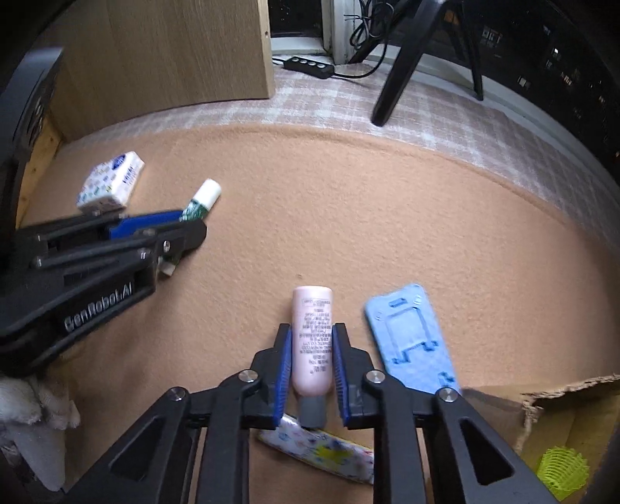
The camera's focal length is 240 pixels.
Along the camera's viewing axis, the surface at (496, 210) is 14.1 cm out.
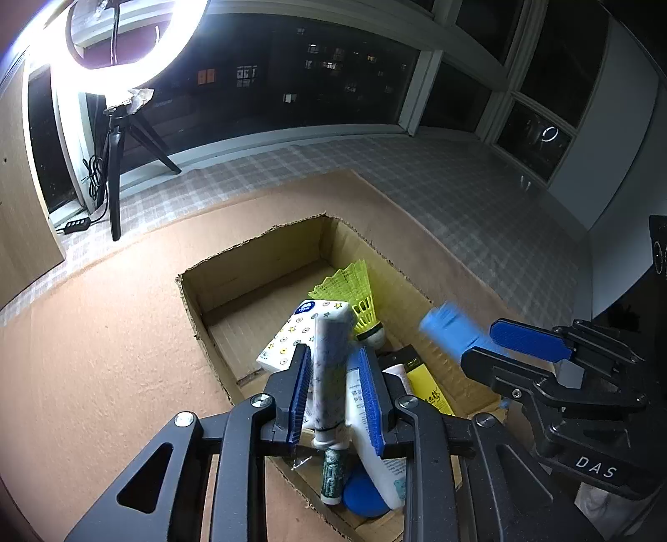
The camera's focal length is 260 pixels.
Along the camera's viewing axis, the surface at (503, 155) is 97.6 cm out.
